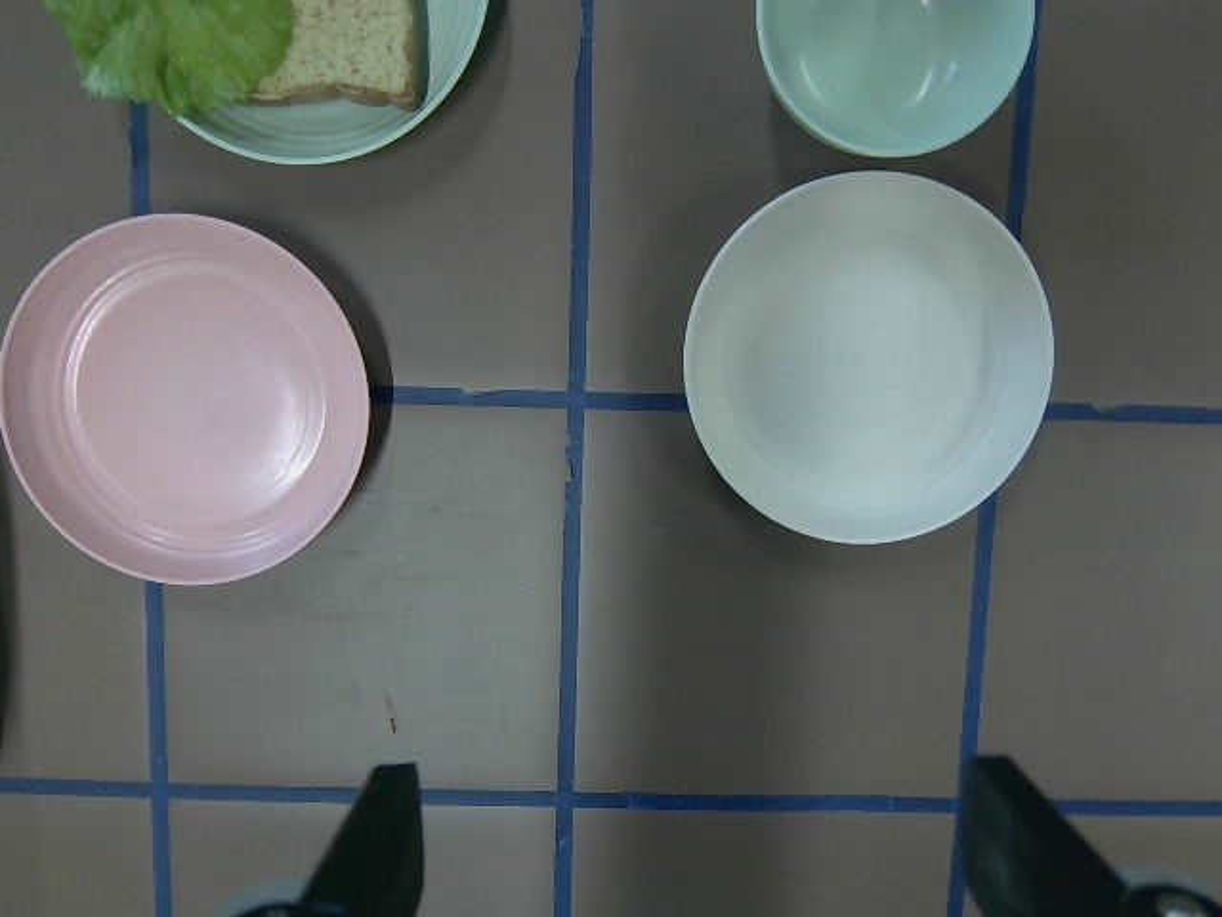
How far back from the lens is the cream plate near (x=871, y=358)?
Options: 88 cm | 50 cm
50 cm
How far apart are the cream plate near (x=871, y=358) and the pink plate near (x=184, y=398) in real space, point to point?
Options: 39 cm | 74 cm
39 cm
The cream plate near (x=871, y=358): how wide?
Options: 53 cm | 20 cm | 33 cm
20 cm
